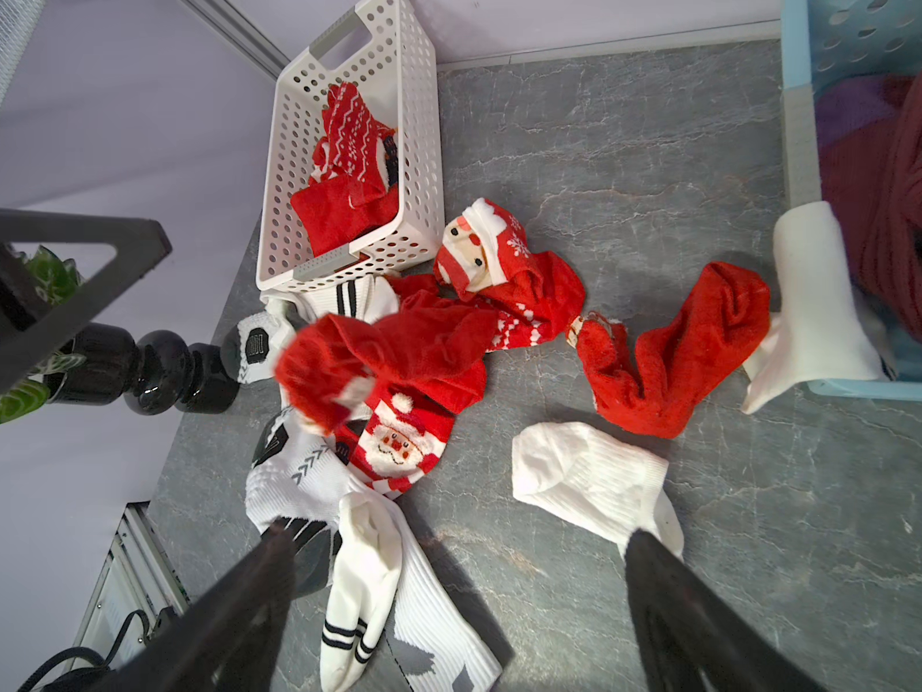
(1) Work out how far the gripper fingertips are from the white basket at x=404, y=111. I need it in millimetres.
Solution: 377
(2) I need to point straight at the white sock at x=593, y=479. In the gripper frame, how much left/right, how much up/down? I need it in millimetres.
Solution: right: 92; down: 110
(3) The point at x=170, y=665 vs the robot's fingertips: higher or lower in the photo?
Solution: lower
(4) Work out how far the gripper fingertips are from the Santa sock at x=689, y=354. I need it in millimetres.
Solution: 191
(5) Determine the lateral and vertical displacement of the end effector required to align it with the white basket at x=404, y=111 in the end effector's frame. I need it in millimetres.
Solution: left: 52; up: 102
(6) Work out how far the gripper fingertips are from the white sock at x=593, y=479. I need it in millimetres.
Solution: 196
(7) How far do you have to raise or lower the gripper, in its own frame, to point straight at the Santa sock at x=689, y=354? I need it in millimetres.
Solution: down: 21
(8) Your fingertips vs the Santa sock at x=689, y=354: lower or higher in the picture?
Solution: lower
